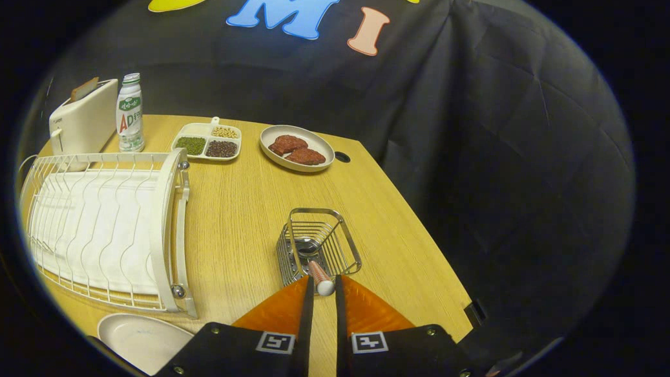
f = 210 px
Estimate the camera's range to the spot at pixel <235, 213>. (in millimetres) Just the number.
327
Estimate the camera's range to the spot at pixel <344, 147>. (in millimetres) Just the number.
732
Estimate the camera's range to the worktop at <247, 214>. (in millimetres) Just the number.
336
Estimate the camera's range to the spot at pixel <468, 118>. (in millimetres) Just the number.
726
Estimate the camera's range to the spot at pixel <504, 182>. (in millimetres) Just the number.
605
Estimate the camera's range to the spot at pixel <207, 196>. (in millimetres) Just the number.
328
